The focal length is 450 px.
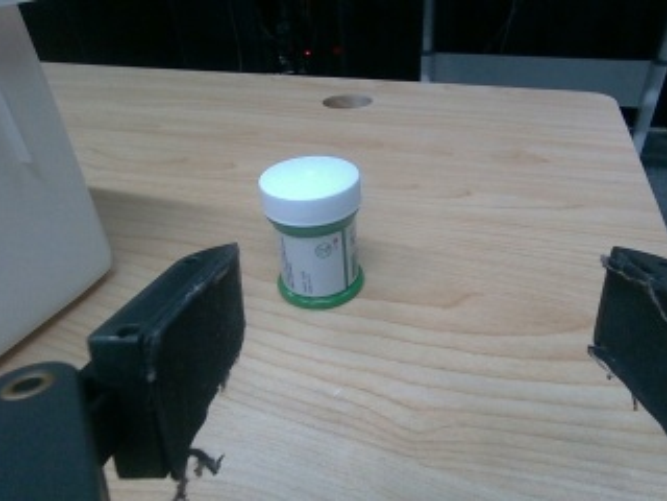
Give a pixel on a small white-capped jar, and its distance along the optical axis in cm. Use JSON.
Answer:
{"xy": [311, 228], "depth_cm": 17.7}

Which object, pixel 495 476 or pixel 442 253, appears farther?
pixel 442 253

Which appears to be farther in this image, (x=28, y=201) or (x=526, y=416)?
(x=28, y=201)

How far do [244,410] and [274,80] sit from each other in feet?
1.492

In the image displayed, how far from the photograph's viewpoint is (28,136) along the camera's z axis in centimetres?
17.9

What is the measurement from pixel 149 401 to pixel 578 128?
389 millimetres

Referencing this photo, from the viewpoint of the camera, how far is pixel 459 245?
0.232 metres

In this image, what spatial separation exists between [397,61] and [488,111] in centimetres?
165.5

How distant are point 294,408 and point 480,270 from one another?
0.111m

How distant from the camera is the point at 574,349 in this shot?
169 mm

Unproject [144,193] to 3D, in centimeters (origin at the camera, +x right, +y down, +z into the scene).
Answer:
(-12.1, -3.7, 30.6)

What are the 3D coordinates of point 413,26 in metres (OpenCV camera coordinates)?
(0.330, -0.915, 1.819)

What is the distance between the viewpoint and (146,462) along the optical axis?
69 millimetres

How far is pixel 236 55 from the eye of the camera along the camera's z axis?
1.912 meters

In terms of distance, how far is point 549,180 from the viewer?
0.934ft

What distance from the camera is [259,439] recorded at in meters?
0.150

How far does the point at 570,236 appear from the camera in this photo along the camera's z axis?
232 millimetres

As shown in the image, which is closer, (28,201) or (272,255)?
(28,201)
